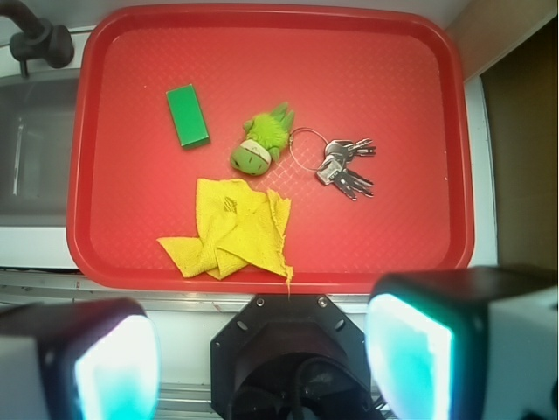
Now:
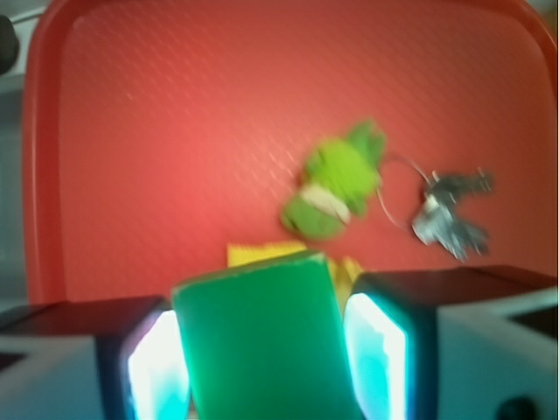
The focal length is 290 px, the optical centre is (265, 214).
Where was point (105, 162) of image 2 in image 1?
[126, 124]
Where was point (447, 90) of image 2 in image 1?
[346, 89]
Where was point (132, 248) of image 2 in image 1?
[138, 178]
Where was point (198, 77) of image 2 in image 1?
[188, 77]
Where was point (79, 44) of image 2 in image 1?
[115, 53]
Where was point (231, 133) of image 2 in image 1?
[205, 111]
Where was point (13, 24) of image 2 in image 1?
[70, 33]
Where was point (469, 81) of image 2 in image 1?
[362, 84]
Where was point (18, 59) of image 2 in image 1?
[73, 58]
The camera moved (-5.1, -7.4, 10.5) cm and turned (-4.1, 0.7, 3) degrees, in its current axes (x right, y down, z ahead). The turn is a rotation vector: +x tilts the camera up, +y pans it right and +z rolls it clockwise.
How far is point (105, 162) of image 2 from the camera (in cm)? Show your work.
Same point in image 1: (126, 124)
Lens distortion: small
Corrected for the turn = (126, 124) rotated by (4.1, -0.7, -3) degrees = (113, 108)
Parallax in y = 108 - 162 = -54 px
Pixels from centre = 108 - 214 = -106 px
Depth = (focal length * move down - pixels from centre * move ahead) / parallax = (290 * (-7.4) - (-106) * 10.5) / (-54) = (-2146 - (-1113)) / (-54) = -1033 / (-54) = 19.1 cm
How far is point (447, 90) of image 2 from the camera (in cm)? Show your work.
Same point in image 1: (346, 89)
Lens distortion: too large to triangulate
Depth ~ 19.1 cm
